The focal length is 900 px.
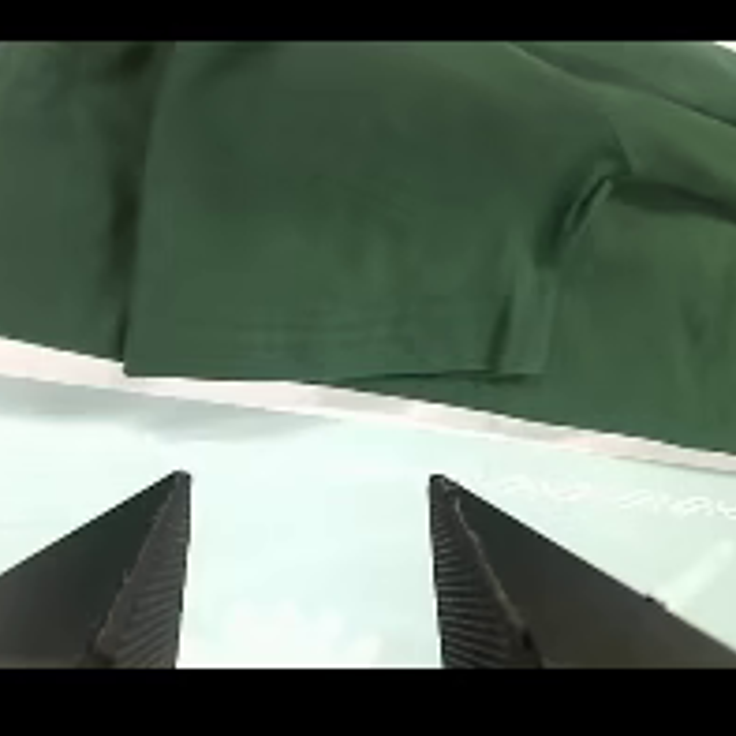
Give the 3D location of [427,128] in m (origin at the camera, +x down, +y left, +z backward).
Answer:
(-0.090, -0.022, -0.340)

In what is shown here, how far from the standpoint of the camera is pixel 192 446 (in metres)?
0.317

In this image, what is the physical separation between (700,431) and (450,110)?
0.189 metres

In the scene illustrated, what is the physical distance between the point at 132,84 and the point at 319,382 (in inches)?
4.87

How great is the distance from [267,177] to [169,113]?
1.55 inches

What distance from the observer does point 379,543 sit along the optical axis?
353 mm

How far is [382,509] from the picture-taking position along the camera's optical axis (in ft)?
1.156

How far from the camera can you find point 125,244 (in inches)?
11.75

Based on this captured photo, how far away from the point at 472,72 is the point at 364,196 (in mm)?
66

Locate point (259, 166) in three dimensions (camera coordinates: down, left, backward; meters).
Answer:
(-0.071, 0.038, -0.315)

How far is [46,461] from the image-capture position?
29.6cm

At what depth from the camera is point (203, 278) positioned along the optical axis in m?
0.308

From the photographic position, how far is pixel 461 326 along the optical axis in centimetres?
35.2

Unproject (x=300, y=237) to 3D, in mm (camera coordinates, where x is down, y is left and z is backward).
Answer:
(-47, 24, -322)

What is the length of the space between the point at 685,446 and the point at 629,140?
0.140m

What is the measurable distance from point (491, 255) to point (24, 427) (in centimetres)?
18.4

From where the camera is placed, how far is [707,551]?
16.83 inches

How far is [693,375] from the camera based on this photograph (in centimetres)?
40.8
